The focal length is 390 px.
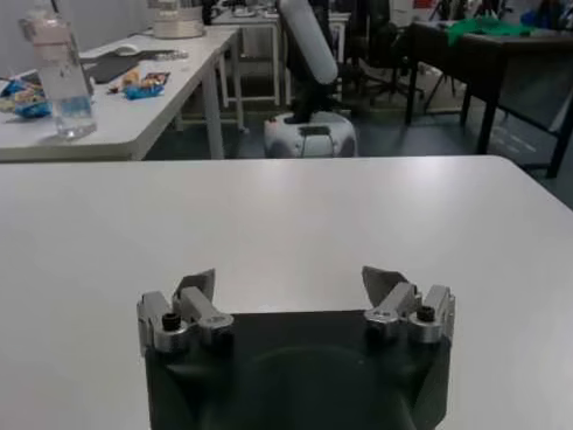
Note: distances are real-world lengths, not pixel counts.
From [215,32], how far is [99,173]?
2028mm

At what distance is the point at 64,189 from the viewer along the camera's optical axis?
53.7cm

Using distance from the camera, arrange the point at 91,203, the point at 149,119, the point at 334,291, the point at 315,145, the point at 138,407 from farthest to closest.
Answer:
the point at 315,145
the point at 149,119
the point at 91,203
the point at 334,291
the point at 138,407

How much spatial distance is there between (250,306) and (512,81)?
2.607 metres

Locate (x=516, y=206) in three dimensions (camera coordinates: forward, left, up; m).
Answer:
(0.460, -0.280, 0.011)

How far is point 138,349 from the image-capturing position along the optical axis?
0.981 feet

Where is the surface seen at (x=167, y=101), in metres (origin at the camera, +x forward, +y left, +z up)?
(0.941, 0.286, 0.273)

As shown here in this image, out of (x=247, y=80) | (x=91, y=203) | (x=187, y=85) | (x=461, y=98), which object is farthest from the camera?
(x=247, y=80)

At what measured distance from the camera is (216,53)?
5.657 ft

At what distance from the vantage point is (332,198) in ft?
1.618

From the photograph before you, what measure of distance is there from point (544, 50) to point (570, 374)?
7.060ft

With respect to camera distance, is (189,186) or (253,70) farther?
(253,70)

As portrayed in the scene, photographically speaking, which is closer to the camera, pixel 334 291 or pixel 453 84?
pixel 334 291

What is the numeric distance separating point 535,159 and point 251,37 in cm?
341.2

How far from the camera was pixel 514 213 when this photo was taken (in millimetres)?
447

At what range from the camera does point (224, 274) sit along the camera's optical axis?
37.2cm

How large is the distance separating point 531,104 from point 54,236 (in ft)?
8.569

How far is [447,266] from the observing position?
368mm

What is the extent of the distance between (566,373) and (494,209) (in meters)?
0.232

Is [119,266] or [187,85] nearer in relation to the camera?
[119,266]

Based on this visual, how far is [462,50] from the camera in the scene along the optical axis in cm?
215.2

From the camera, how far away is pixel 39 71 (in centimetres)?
67.7

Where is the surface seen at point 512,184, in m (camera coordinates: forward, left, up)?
(0.512, -0.307, 0.042)
